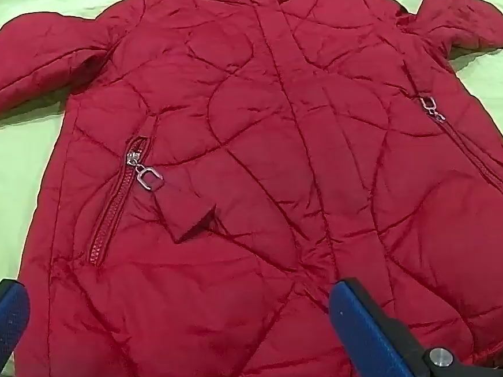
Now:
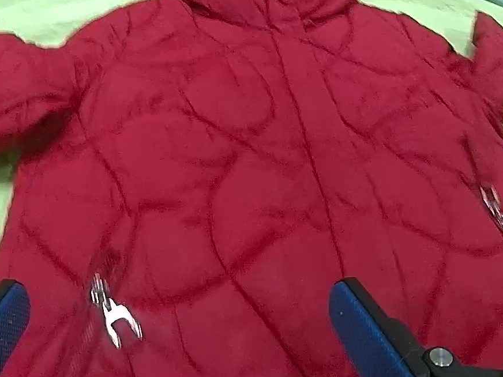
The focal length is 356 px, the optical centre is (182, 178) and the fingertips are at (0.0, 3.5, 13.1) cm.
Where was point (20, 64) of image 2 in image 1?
[68, 28]
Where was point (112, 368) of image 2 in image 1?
[142, 206]
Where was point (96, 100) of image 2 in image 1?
[124, 50]
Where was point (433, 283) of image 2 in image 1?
[377, 152]
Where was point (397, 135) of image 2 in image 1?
[348, 65]
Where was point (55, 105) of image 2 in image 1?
[96, 52]
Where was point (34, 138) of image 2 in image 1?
[81, 75]
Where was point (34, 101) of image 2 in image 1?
[81, 50]
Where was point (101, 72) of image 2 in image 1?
[127, 34]
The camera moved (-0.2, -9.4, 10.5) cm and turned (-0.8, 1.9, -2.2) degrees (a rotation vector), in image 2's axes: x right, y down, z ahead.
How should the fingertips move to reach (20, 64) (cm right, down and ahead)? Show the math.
In image 1: (68, 28)
Lens distortion: too large to triangulate
Depth by eye ≈ 30.0 cm
Right of the camera ≈ -15.3 cm
Down from the camera ≈ -10.8 cm
From the fingertips = (right, down, depth) − fingertips = (-15.3, -10.8, 30.0) − (0.0, 3.5, 13.1) = (-15.3, -14.3, 16.9) cm
Would closing now pinch that exact spot? no
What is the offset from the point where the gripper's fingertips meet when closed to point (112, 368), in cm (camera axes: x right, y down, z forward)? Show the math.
In image 1: (142, 206)
Lens distortion: too large to triangulate
Depth by eye ≈ 17.8 cm
Right of the camera ≈ -4.0 cm
Down from the camera ≈ 10.7 cm
From the fingertips = (right, down, depth) − fingertips = (-4.0, 10.7, 17.8) − (0.0, 3.5, 13.1) = (-4.0, 7.2, 4.7) cm
Would closing now pinch that exact spot? no
